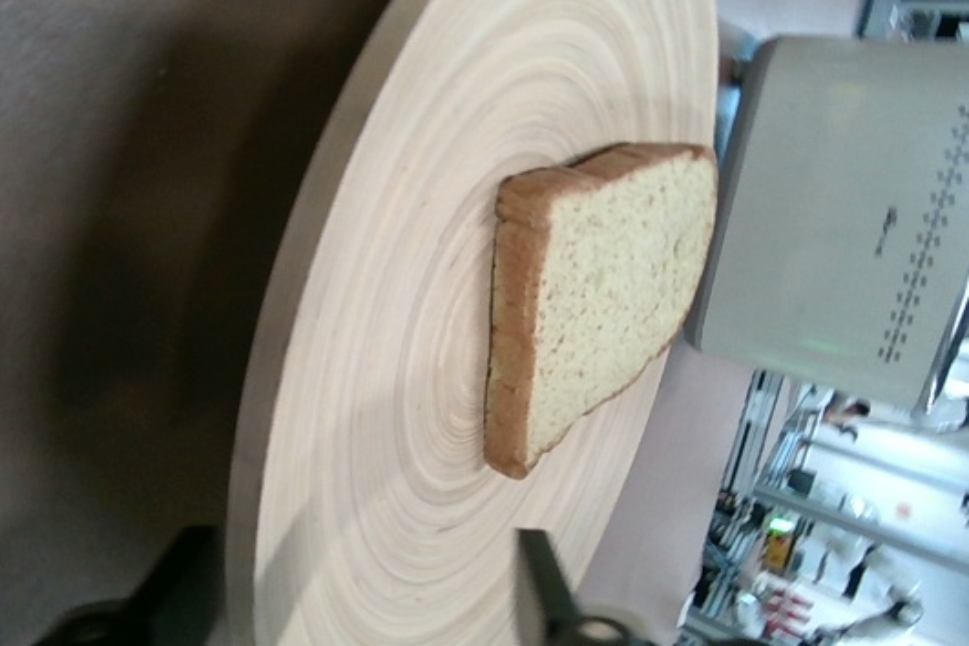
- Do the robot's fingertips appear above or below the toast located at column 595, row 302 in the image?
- below
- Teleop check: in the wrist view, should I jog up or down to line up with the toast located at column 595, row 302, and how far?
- 0.058 m up
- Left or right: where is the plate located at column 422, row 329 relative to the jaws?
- right
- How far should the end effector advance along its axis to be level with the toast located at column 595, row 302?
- about 0.117 m
